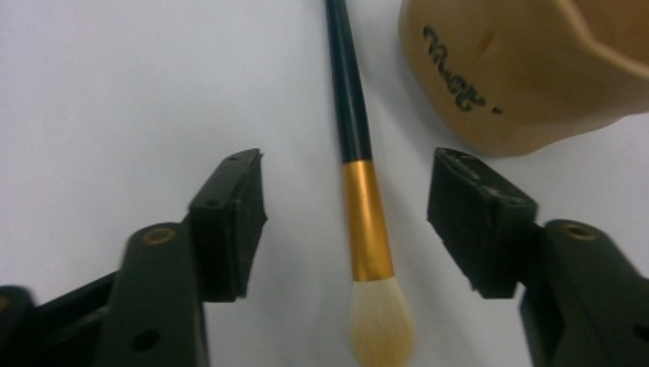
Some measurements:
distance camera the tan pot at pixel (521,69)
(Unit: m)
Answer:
0.084 m
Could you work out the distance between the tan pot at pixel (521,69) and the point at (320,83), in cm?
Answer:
8.1 cm
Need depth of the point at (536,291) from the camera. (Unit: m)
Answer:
0.069 m
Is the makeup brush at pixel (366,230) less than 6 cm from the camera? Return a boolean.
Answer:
False
